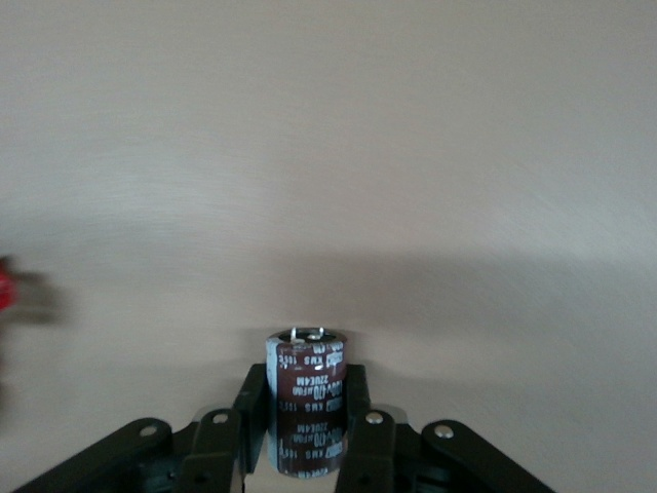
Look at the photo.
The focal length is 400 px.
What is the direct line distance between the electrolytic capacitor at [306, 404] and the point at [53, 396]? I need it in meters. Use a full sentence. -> The electrolytic capacitor at [306, 404] and the point at [53, 396] sit about 0.114 m from each other.
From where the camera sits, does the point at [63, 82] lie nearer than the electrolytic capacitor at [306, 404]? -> no
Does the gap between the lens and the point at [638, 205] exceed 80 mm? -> yes
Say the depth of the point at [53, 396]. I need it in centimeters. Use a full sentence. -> Relative to the camera, the point at [53, 396] sits at a depth of 16.6 cm.
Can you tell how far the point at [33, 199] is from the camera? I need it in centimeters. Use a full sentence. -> Measured from the camera, the point at [33, 199] is 16.4 cm away.
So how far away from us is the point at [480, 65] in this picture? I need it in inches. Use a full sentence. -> From the viewpoint of this photo, the point at [480, 65] is 6.5 in away.
